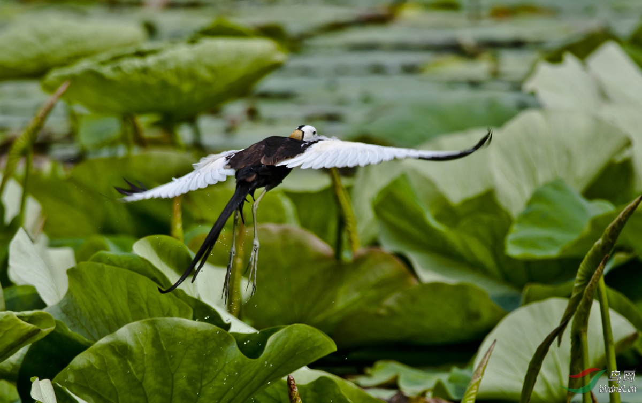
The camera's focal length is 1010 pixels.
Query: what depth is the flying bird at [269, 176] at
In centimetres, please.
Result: 140.9 cm
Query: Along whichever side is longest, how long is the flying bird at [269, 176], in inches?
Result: 20.5 in
